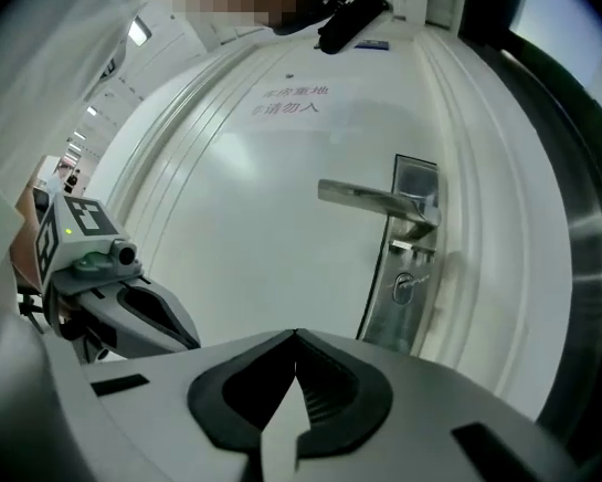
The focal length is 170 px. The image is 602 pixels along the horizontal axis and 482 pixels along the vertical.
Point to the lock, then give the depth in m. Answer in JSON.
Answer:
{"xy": [403, 289], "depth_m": 0.170}

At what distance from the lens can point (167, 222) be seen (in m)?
0.318

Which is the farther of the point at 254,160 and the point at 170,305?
the point at 254,160

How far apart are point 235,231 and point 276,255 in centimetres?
8.5

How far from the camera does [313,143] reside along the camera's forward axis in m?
0.267

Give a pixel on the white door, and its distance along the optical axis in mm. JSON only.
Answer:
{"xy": [260, 222], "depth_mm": 252}

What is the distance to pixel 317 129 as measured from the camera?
0.274 metres

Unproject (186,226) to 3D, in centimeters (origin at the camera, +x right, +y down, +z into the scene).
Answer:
(-23.1, -3.2, 29.5)

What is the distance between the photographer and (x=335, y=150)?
25.1cm

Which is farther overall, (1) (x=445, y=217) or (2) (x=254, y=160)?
(2) (x=254, y=160)

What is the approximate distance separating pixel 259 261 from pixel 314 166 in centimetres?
17.0

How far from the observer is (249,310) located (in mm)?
220

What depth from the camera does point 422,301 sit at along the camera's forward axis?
0.528ft

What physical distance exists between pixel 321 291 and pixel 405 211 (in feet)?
0.428

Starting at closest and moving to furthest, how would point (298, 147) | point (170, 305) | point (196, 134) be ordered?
point (170, 305), point (298, 147), point (196, 134)

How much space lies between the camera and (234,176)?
29.3cm

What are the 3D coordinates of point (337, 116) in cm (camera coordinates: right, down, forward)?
(6.9, -23.3, 27.1)

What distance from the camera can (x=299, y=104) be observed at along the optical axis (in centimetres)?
30.8

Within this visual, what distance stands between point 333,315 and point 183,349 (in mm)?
159
